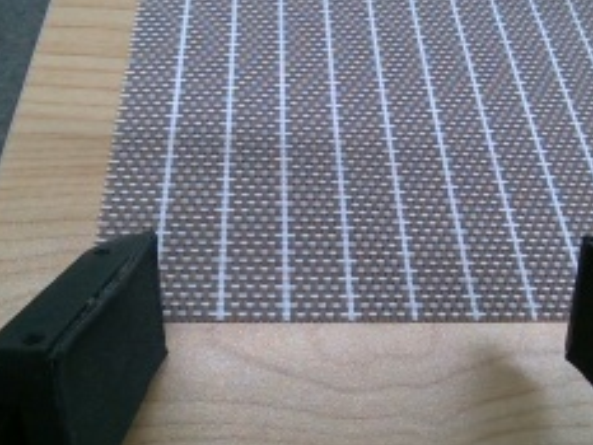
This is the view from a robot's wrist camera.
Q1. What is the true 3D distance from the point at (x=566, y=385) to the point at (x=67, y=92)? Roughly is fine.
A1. Close to 13 centimetres.

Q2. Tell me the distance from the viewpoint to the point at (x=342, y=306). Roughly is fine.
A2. 11 centimetres or so.

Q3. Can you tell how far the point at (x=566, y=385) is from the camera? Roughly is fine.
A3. Approximately 10 centimetres.

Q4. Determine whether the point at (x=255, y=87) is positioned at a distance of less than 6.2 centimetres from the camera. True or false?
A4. false

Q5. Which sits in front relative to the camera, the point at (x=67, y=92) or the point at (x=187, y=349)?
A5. The point at (x=187, y=349) is the nearer one.

